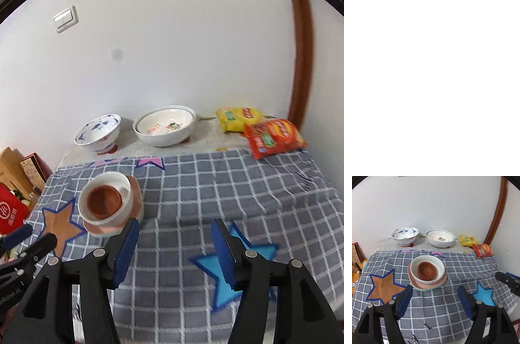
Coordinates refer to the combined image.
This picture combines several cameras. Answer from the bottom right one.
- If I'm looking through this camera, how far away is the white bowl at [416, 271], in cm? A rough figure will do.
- Roughly 27 cm.
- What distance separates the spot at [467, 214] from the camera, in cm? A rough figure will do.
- Roughly 53 cm.
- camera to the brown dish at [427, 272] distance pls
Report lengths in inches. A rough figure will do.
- Roughly 11 in.
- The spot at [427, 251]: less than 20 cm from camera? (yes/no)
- No.
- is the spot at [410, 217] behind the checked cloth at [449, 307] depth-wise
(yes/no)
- Yes.
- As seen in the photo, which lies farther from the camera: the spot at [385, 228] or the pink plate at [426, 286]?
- The spot at [385, 228].
